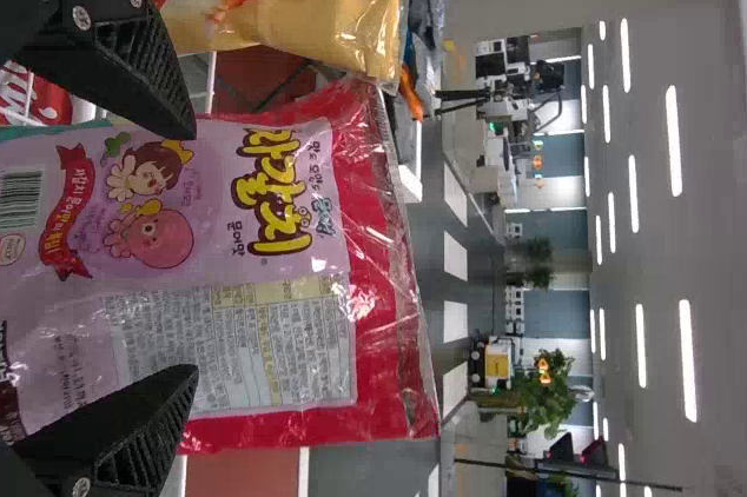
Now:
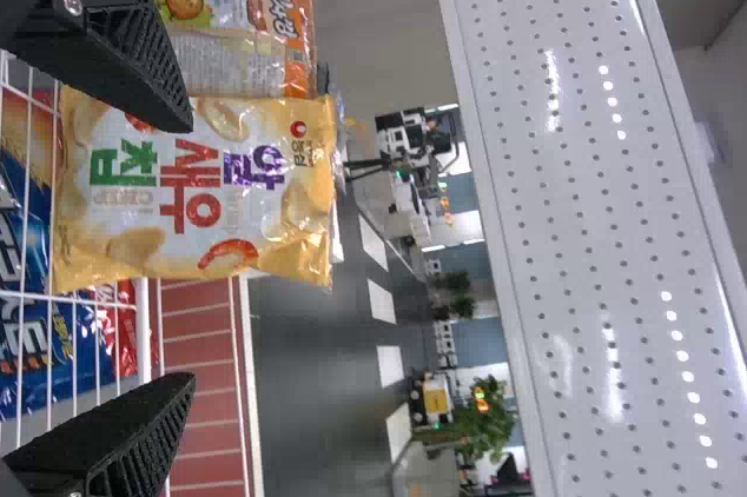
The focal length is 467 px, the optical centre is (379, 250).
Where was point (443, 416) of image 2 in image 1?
[502, 381]
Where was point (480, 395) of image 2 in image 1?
[543, 367]
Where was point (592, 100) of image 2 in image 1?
out of view
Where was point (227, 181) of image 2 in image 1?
out of view
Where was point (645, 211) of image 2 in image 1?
out of view
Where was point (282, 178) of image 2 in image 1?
out of view
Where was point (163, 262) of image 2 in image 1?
hidden
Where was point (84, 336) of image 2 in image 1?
out of view
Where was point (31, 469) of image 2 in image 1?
on the gripper
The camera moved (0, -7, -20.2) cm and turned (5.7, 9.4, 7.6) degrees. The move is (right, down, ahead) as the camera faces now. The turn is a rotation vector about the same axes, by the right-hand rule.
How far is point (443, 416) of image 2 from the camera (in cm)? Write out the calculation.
Match in image 1: (502, 381)
Lens distortion: small
Corrected for the turn = (502, 381) rotated by (-5.7, -9.4, -7.6) degrees = (445, 415)
Parallax in x = 445 - 443 = 2 px, too small to triangulate
Depth ≈ 646.7 cm
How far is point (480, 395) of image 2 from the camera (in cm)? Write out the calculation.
Match in image 1: (543, 367)
Lens distortion: small
Corrected for the turn = (543, 367) rotated by (-5.7, -9.4, -7.6) degrees = (481, 394)
Parallax in x = 481 - 480 = 1 px, too small to triangulate
Depth ≈ 682.7 cm
